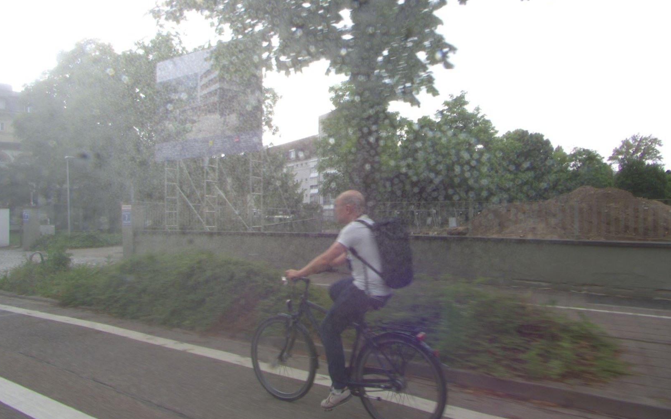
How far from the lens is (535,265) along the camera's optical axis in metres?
8.12

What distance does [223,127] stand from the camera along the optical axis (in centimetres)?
1330

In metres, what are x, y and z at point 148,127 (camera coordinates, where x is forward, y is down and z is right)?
(24.08, -4.68, -11.04)

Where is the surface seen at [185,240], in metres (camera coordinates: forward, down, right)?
(13.31, 0.98, -4.91)

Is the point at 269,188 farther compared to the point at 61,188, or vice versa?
the point at 61,188

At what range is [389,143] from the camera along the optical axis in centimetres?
587

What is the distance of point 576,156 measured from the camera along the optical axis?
74.2 metres

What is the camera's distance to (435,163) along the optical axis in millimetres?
34681

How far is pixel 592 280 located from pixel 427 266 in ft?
21.3

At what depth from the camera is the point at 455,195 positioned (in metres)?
53.0

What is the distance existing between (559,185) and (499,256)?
7468 centimetres

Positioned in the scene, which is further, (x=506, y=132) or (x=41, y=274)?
(x=506, y=132)

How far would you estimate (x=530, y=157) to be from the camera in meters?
76.1

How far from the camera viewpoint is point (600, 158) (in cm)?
7666

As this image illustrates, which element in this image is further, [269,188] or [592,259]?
[269,188]

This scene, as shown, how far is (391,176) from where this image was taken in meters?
5.53

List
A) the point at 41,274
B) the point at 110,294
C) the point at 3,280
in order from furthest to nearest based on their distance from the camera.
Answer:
the point at 3,280 > the point at 41,274 > the point at 110,294

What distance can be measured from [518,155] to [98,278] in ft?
215

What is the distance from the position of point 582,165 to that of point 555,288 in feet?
250

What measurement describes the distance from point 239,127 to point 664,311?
444 inches

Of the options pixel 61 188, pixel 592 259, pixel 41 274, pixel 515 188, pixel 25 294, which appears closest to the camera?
pixel 592 259

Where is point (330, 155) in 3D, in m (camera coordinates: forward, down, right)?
(39.65, -5.02, -0.45)

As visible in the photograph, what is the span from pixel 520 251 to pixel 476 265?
914mm
